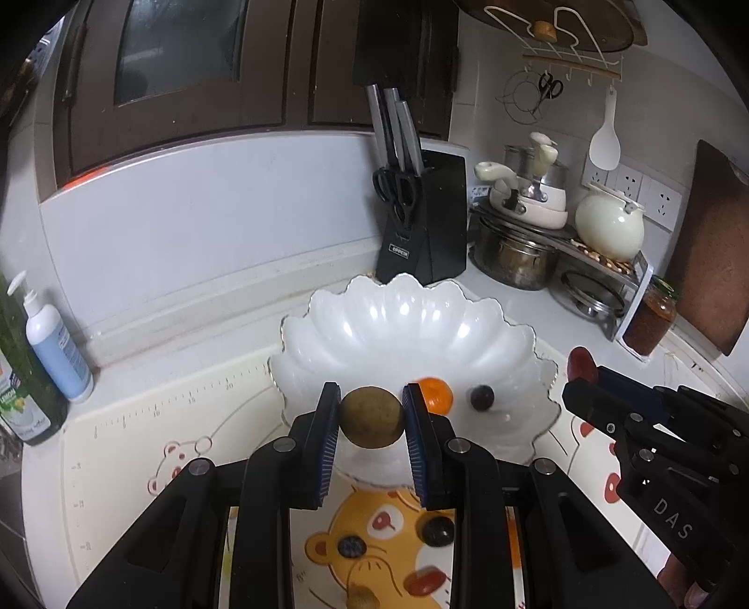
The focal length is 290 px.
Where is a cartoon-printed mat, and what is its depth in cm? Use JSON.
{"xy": [141, 450], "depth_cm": 20.4}
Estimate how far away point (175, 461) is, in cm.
20.7
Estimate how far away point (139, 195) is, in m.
0.237
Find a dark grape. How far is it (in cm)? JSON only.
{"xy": [481, 397], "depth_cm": 27.6}
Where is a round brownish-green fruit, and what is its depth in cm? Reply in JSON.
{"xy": [371, 417], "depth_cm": 10.3}
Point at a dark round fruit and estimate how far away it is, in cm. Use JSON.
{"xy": [438, 531], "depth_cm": 17.1}
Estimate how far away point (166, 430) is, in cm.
23.2
